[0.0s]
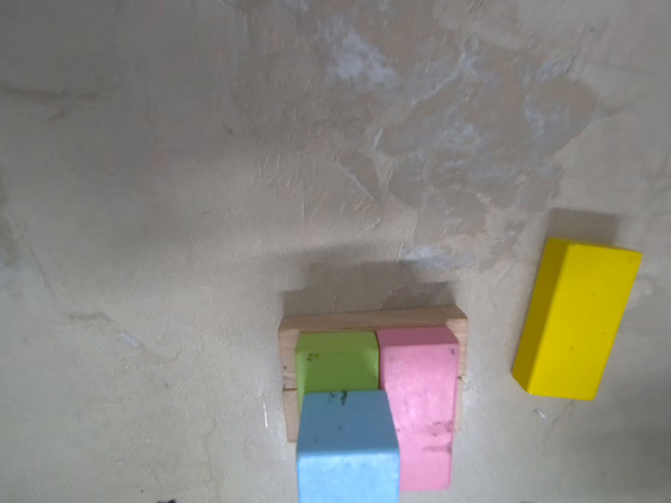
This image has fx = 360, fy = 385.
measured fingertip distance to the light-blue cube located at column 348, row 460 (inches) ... 0.4
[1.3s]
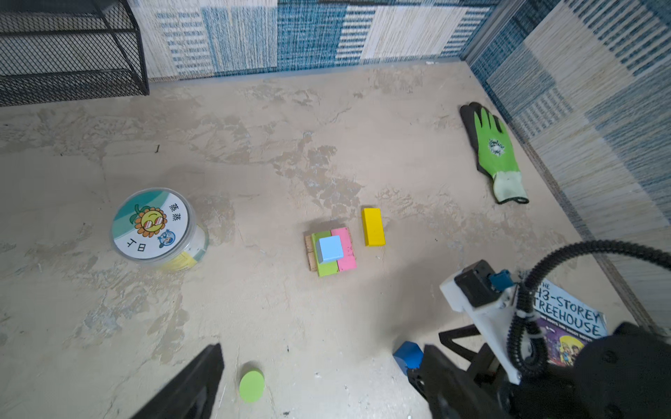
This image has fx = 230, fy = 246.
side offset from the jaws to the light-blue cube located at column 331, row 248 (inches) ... right 0.6
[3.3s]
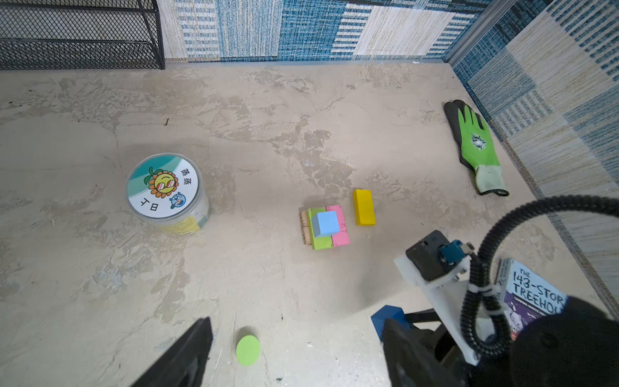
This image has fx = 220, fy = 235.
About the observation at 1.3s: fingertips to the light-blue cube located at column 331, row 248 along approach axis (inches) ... 8.0
